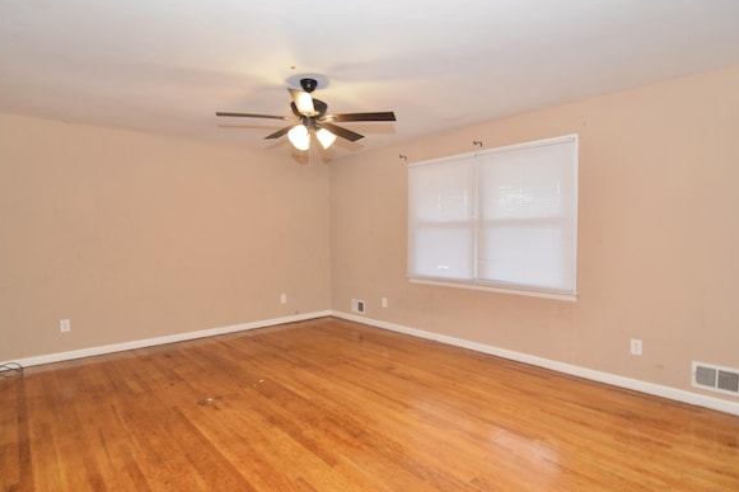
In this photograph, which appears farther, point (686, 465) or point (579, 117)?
point (579, 117)

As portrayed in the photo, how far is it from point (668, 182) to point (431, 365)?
2.48 metres

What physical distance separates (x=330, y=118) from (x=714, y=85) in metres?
2.72

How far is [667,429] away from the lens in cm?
255

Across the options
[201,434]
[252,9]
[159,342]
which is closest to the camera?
[252,9]

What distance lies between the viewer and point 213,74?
294 cm

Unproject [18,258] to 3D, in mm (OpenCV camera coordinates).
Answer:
(-3369, 125, 3973)

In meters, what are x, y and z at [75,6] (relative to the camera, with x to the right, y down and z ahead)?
(-1.48, -1.20, 2.10)

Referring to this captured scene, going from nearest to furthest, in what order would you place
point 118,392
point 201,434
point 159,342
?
1. point 201,434
2. point 118,392
3. point 159,342

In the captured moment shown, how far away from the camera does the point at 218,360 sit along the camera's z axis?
13.6 ft

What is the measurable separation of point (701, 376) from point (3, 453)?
4.59 metres

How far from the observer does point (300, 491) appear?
6.57 feet

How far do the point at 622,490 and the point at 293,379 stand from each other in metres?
2.50

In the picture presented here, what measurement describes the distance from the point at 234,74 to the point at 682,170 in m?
3.34

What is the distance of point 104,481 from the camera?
6.93ft

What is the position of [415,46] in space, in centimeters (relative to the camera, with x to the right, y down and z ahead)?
(28, -123, 253)

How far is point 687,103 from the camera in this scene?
9.67 ft

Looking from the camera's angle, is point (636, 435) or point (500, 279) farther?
point (500, 279)

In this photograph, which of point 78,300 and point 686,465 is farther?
point 78,300

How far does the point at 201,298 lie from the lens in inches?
199

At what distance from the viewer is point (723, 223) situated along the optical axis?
9.20 feet

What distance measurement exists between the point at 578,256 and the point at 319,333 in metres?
3.13

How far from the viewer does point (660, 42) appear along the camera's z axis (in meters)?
2.45
